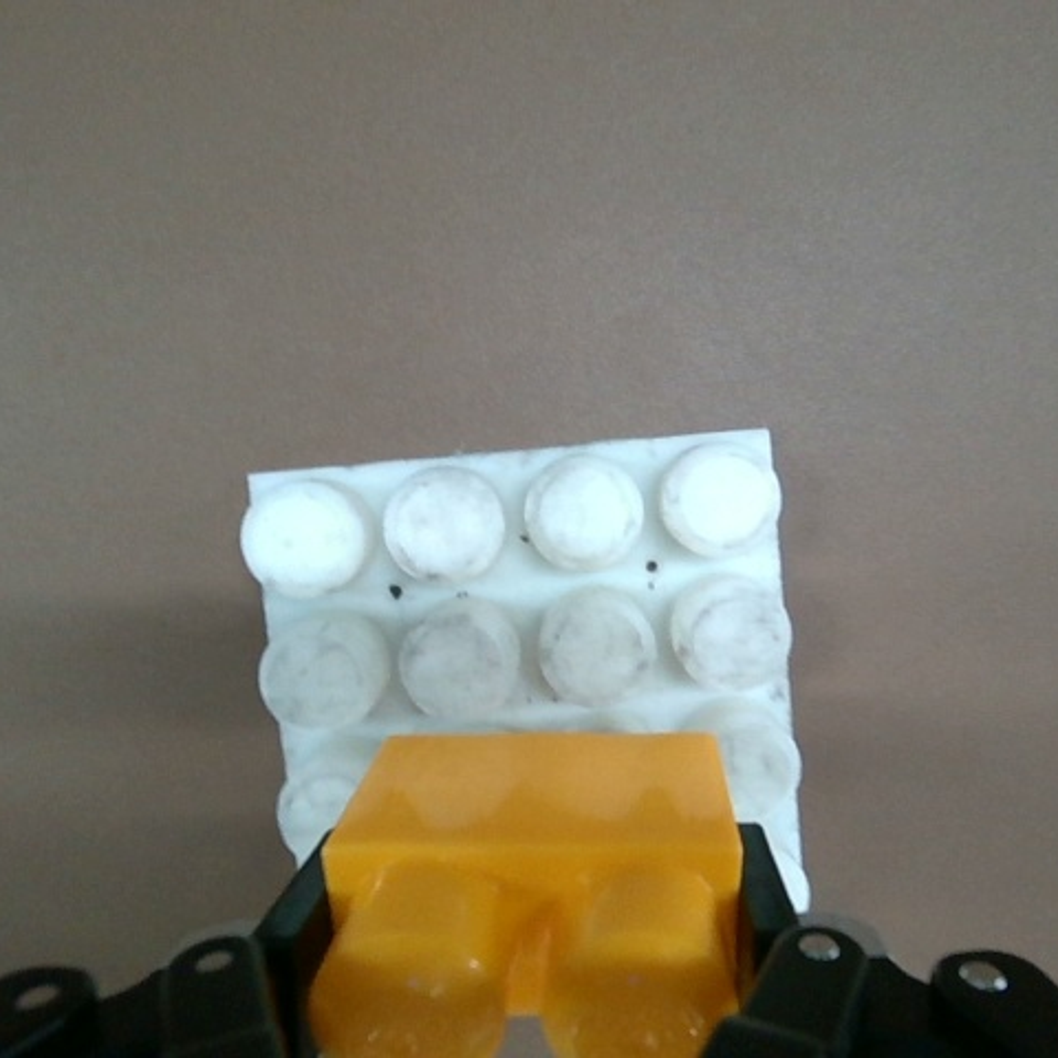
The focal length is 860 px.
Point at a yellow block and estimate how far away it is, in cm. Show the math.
Pixel: (552, 876)
Endpoints: (329, 895), (737, 895)
Apparent size = 737 - 329 = 408 px
Real size ≈ 6.1 cm
Depth = focal length · real size / apparent size = 860 · 6.1 / 408 = 12.9 cm
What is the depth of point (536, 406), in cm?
21.4
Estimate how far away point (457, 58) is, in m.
0.20
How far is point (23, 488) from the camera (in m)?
0.21
